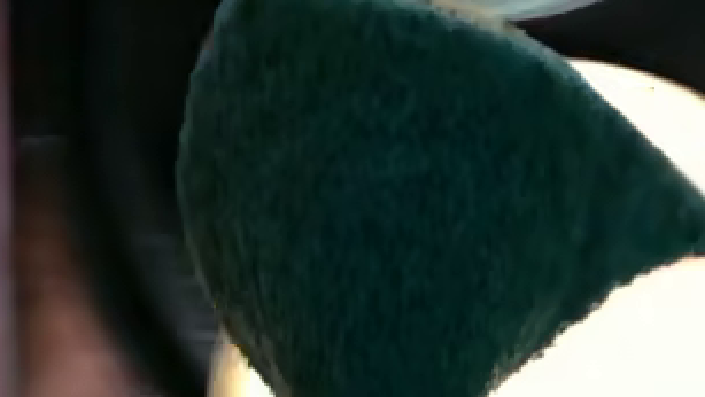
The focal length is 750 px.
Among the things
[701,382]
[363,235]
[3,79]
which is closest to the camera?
[363,235]

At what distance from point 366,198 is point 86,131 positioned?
13.6 centimetres

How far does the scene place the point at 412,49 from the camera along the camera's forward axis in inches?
2.68

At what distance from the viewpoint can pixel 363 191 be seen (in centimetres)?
6.8

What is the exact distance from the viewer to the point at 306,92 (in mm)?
70

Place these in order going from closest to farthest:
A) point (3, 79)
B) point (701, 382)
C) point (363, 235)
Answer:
point (363, 235) → point (3, 79) → point (701, 382)

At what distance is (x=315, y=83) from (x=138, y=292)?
0.136m

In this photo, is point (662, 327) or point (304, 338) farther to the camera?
point (662, 327)

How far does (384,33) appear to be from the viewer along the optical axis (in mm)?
68

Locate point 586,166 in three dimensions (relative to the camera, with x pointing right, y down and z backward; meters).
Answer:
(0.023, -0.003, -0.071)

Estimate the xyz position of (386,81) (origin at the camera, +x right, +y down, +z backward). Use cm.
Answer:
(0.3, -1.1, -6.8)

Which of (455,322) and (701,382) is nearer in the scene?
(455,322)

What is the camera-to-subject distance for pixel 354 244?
6.8 cm

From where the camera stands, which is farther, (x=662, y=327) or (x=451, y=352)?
(x=662, y=327)

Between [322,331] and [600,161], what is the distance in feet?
0.103

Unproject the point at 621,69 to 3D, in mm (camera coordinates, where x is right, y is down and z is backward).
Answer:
(77, -37, -212)

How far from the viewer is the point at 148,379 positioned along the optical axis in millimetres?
197

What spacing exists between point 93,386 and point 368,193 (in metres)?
0.152

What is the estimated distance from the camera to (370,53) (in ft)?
0.224

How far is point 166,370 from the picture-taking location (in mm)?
196

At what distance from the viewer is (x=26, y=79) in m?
0.185

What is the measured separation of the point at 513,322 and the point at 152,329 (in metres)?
0.141

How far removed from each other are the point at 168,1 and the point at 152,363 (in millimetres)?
93
